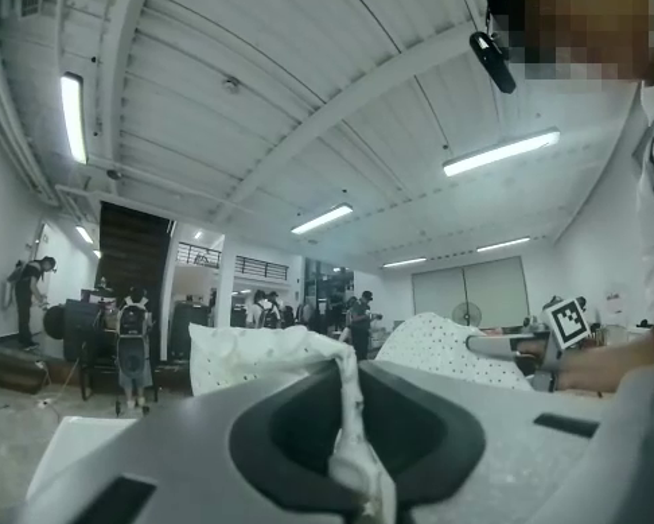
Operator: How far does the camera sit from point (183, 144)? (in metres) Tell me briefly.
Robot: The z-distance from the camera to point (183, 144) is 1.82 meters.
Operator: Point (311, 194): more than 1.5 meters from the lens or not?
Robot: yes
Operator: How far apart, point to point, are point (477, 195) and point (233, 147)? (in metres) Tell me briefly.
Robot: The straight-line distance between point (477, 195) and point (233, 147) is 3.37 meters.
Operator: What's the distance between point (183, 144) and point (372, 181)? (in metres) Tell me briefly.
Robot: The vector from point (183, 144) to point (372, 181) has a length of 2.28 meters.
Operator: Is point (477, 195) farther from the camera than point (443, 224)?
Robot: no
